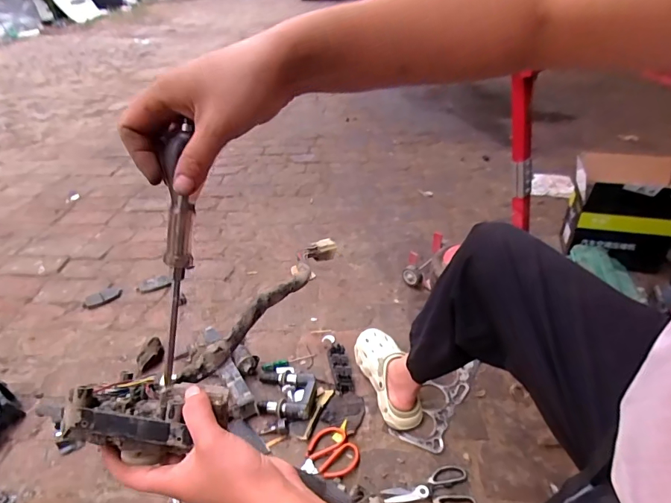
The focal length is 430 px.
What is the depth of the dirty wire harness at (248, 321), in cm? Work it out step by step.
Edges: (185, 382), (306, 268)
Actual size ≈ 18.0 cm
Size in pixels = √((306 - 185)² + (382 - 268)²) = 166 px
Distance = focal length × actual size / size in pixels = 430 × 18.0 / 166 = 46.6 cm
